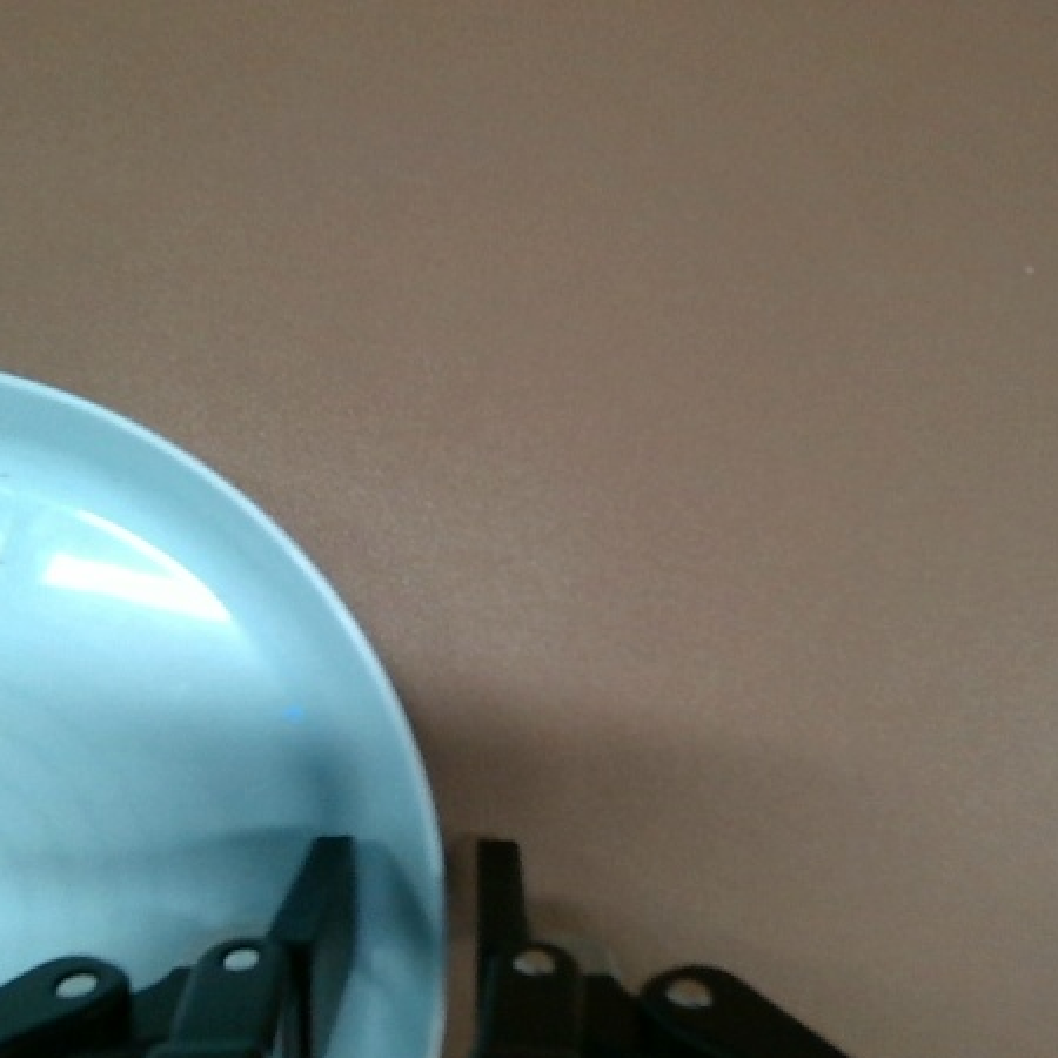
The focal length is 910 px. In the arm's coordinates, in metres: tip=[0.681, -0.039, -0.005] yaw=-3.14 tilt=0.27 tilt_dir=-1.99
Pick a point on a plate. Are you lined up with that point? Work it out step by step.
Plate: pixel (50, 706)
Going straight down, the gripper lands at: (416, 899)
Gap right in the picture ≈ -0.061 m
Gap up in the picture ≈ 0.035 m
Picture right, in the arm's axes = (cos(yaw), sin(yaw)) = (cos(-3.14), sin(-3.14)) = (-1.000, -0.002)
Picture up, in the arm's axes = (-sin(yaw), cos(yaw)) = (0.002, -1.000)
Move = gap right × picture right + gap up × picture up = -0.061 × (-1.000, -0.002) + 0.035 × (0.002, -1.000) = (0.061, -0.035) m
Target = tip + move = (0.681, -0.039) + (0.061, -0.035) = (0.742, -0.074) m
Length of the move = √(0.061² + (-0.035)²) = 0.070 m
Lined up (within 0.02 m)? 0.070 ≥ 0.02, so no
